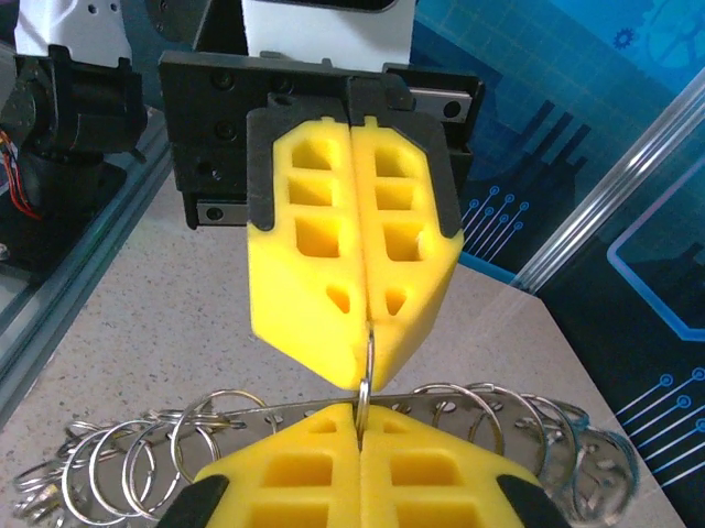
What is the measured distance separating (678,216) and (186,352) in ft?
2.496

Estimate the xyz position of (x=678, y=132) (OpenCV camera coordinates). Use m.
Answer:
(0.551, -0.232, 0.725)

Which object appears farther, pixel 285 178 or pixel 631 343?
pixel 631 343

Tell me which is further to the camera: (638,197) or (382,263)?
(638,197)

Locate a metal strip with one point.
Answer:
[486,414]

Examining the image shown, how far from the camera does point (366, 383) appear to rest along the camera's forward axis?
0.282ft

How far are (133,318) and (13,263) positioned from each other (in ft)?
0.319

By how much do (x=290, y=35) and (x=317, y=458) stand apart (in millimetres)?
125

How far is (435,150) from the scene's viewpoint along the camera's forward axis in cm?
11.4

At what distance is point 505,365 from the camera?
599 millimetres

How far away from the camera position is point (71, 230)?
15.33 inches

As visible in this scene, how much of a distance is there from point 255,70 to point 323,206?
0.165ft

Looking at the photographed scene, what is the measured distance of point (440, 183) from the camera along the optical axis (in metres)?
0.109

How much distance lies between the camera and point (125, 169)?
50.7 cm

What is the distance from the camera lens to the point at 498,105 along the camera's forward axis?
0.711 m

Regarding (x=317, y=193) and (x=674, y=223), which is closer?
(x=317, y=193)

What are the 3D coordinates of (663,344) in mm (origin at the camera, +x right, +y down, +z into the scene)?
(465, 115, 641)

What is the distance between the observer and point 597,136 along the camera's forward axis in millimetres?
754
